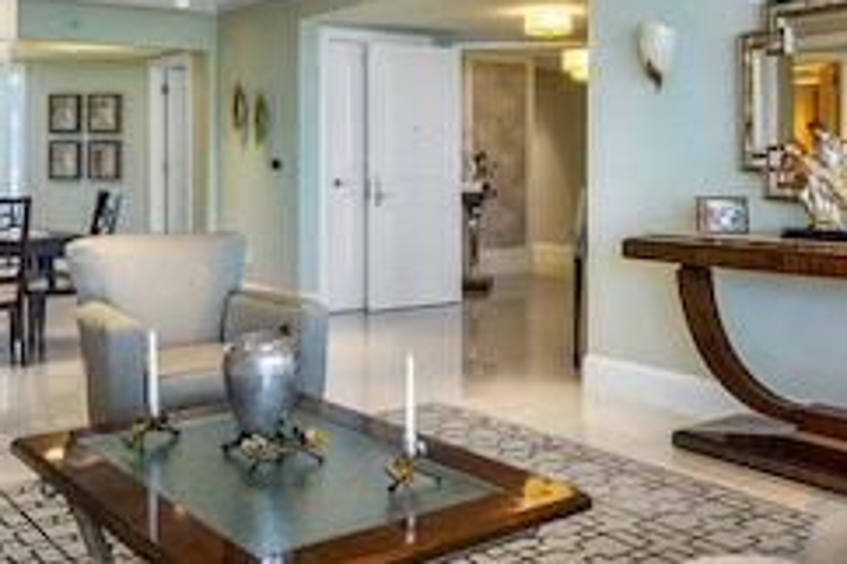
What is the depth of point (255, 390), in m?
2.426
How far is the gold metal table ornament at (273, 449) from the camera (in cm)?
248.4
